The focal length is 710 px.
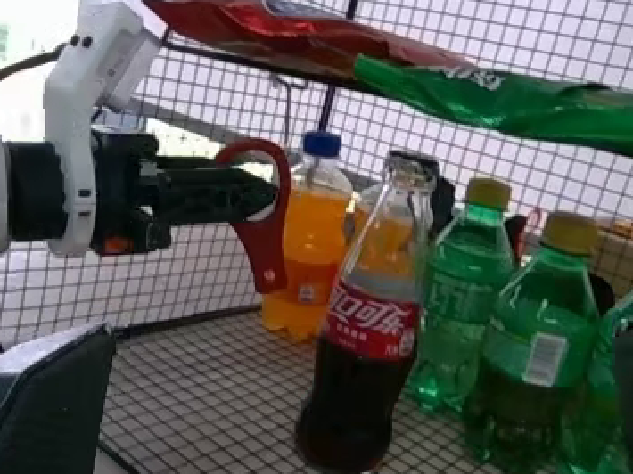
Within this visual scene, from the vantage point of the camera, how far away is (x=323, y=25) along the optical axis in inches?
13.75

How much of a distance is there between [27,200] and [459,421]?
12.29 inches

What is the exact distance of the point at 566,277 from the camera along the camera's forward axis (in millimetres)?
394

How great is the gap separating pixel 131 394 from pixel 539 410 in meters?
0.238

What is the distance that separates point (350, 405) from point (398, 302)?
60 millimetres

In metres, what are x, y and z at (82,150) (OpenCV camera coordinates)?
(-0.111, -0.041, 0.332)

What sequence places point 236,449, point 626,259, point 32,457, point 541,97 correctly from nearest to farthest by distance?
point 32,457, point 541,97, point 236,449, point 626,259

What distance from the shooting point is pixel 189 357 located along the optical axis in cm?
48.0

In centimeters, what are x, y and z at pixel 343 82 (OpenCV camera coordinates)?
(1.3, -7.8, 36.2)

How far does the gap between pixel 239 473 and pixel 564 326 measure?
0.194 m

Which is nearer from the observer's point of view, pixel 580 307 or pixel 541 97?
pixel 541 97

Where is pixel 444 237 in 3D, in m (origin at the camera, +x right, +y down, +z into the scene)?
(0.085, 0.001, 0.468)

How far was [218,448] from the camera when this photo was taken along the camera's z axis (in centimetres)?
38.2

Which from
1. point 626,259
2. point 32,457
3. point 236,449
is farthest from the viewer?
point 626,259

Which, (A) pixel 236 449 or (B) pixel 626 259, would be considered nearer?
(A) pixel 236 449

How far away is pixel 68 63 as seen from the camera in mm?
332

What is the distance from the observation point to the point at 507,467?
421 mm

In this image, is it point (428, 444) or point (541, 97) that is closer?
point (541, 97)

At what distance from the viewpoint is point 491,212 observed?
0.456 meters

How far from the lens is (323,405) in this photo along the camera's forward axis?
37.2 cm

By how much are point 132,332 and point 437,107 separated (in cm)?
28.3

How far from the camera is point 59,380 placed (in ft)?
0.262

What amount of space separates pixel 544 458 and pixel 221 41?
302mm
